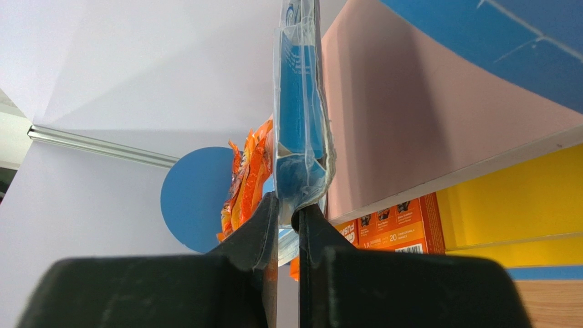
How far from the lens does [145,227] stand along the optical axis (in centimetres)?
84.4

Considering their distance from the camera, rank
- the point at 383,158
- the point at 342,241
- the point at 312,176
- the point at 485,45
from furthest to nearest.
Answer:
the point at 383,158 → the point at 312,176 → the point at 342,241 → the point at 485,45

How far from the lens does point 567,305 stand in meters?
0.389

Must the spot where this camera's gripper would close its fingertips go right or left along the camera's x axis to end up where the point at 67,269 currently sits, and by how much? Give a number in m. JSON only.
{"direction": "left", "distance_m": 0.024}

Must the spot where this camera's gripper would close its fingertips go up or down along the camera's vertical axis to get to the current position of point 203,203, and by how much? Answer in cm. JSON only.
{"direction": "down", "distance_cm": 5.3}

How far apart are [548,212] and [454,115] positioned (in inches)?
5.50

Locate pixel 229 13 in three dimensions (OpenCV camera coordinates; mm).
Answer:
(-84, -214, 420)

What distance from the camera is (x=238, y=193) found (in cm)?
40.9

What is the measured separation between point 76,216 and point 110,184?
0.116 metres

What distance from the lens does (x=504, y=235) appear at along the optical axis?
22.5cm

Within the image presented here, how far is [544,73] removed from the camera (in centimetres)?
6.7

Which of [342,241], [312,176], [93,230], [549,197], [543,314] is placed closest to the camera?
[342,241]

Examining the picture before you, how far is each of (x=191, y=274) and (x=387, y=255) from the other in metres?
0.022

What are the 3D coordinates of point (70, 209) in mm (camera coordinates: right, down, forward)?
(-587, 125, 785)

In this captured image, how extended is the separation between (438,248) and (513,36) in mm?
243

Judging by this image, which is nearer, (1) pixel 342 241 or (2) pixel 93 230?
(1) pixel 342 241

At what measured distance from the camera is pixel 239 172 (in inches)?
17.50

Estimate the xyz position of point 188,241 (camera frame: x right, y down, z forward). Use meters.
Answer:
(-0.163, 0.129, 0.479)

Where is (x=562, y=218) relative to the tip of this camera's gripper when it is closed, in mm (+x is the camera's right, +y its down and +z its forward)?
(183, 20, 44)

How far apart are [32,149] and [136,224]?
341mm

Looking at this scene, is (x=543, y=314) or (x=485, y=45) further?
(x=543, y=314)

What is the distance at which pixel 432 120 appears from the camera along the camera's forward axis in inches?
5.52

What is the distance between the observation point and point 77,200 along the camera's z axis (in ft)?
2.616

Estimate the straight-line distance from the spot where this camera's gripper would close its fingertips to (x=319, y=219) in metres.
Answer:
0.049

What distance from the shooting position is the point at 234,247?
7.8 cm

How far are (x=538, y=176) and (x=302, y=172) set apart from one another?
20.1 centimetres
